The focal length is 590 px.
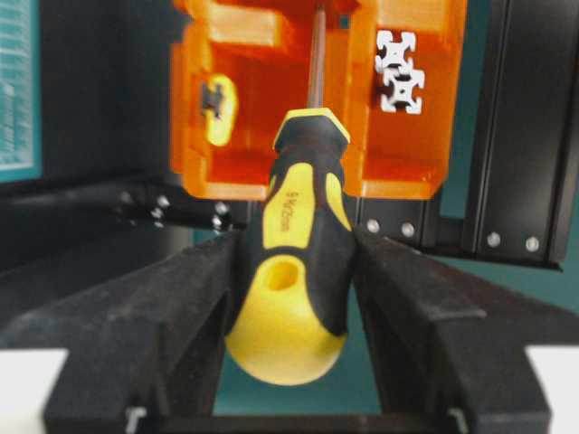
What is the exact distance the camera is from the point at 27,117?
413 mm

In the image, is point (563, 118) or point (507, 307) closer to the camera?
point (507, 307)

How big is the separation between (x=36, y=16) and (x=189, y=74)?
0.472 ft

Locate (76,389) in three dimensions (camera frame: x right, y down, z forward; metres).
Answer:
(-0.028, 0.022, 0.078)

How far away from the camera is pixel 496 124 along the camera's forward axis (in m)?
0.376

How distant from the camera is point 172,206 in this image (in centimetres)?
52.5

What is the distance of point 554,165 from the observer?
376 millimetres

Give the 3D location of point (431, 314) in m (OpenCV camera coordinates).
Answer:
(0.023, 0.014, 0.091)

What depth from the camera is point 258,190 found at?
0.368 m

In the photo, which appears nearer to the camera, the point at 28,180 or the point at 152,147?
the point at 28,180

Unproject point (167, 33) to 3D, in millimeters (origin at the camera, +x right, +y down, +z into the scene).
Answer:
(-118, -192, 586)

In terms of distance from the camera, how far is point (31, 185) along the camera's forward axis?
42.6 centimetres

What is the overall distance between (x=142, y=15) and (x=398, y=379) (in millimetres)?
501

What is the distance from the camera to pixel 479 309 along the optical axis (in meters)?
0.090

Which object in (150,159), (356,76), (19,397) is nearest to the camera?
(19,397)

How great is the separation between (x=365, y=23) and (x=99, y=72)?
26.2cm

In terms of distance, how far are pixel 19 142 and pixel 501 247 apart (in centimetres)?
33.7

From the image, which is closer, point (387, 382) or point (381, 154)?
point (387, 382)

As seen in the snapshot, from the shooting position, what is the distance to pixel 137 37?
1.757 feet

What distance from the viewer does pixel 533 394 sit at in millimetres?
77

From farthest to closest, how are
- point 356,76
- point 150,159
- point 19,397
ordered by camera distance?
point 150,159, point 356,76, point 19,397

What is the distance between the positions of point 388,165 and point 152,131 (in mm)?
286

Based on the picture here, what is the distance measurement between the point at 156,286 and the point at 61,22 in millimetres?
396
